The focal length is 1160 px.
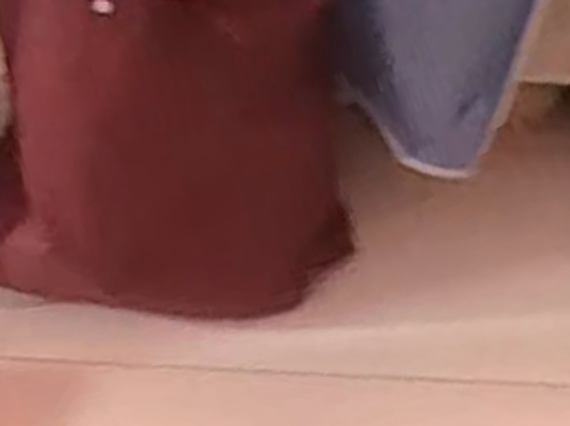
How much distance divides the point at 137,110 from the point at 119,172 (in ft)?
0.358

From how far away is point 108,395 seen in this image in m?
1.178

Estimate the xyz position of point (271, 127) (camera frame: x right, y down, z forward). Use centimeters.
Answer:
(-1.4, -8.8, 119.2)

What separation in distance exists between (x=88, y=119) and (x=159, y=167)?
0.307 feet

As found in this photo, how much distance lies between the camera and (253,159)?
3.972 ft

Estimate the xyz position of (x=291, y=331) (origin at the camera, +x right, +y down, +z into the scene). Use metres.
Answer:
(0.007, 0.125, 1.220)

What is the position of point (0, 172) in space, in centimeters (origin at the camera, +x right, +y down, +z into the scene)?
(-30.6, -4.3, 124.0)

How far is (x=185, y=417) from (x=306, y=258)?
0.799 ft

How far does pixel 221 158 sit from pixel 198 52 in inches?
5.87

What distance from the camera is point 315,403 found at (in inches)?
45.54

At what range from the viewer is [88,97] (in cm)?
115.9

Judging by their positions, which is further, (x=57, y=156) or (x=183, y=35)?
(x=57, y=156)

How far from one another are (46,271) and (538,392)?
53.8 centimetres

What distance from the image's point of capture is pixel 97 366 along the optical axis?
1.191 meters

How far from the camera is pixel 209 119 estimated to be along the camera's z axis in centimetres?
117.8

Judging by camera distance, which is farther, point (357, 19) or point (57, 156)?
point (57, 156)

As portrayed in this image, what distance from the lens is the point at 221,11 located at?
3.432 feet

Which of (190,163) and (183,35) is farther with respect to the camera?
(190,163)

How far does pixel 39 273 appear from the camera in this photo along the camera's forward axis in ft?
4.165

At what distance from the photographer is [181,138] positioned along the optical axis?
1.196 metres

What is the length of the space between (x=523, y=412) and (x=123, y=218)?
47.8 centimetres
